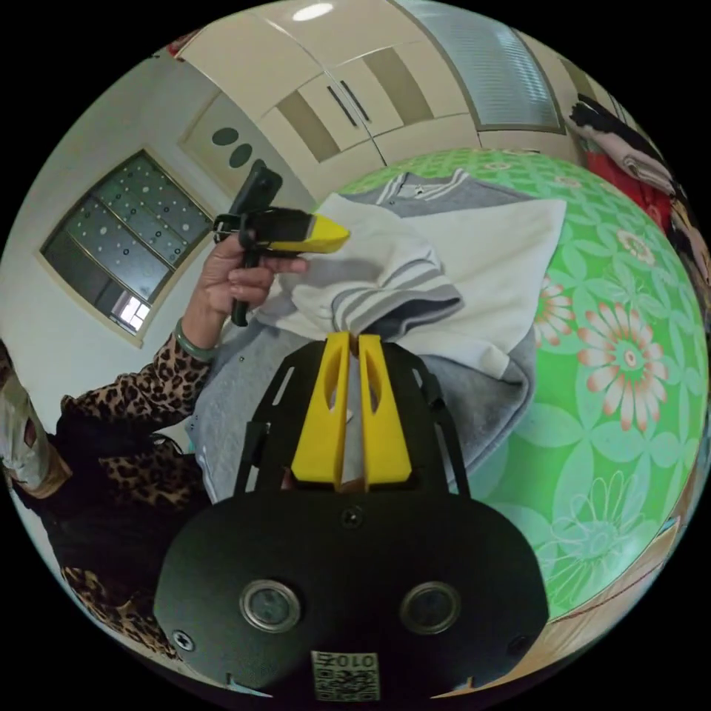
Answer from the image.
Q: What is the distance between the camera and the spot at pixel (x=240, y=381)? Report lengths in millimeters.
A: 281 millimeters, roughly.
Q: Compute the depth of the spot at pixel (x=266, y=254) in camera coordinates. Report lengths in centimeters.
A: Close to 19.5 centimeters.
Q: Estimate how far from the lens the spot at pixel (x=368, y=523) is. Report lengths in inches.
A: The depth is 1.7 inches.
